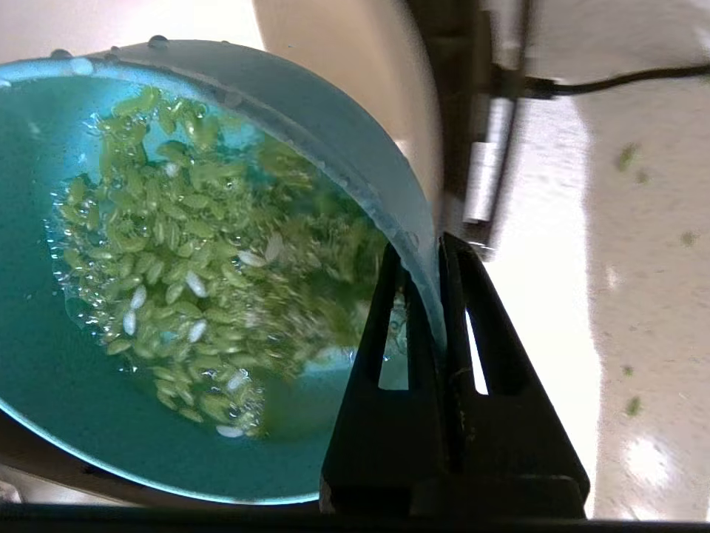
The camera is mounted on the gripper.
- sensor-to-pixel 305,289 distance: 16.4 cm
- d(pixel 147,358, pixel 56,169): 7.1 cm
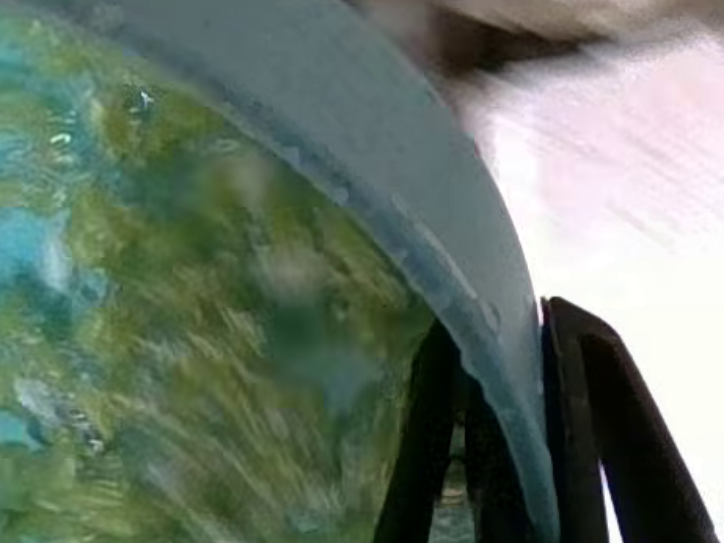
- sensor-to-greens at 126,386 distance: 15.7 cm
- d(the greens at 126,386, pixel 102,116): 4.1 cm
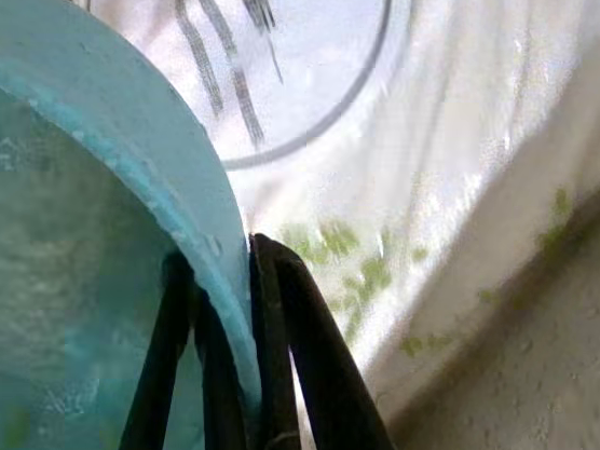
- sensor-to-white plastic bag at 449,111 distance: 34.9 cm
- d(pixel 445,126, the white plastic bag at 449,111): 0.7 cm
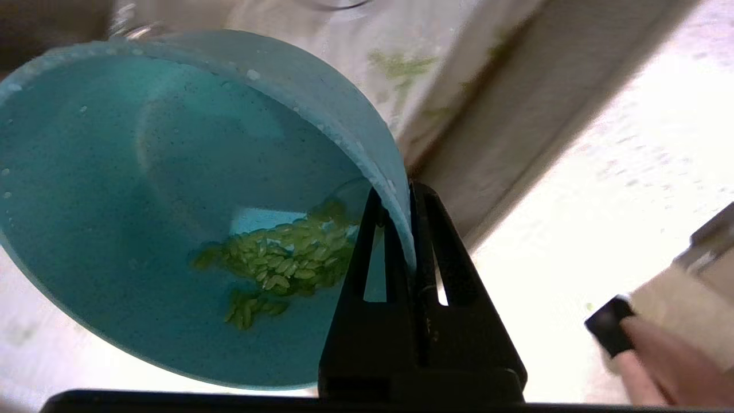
- sensor-to-teal bowl at 172,201 distance: 17.1 cm
- d(the teal bowl at 172,201, pixel 116,184): 2.4 cm
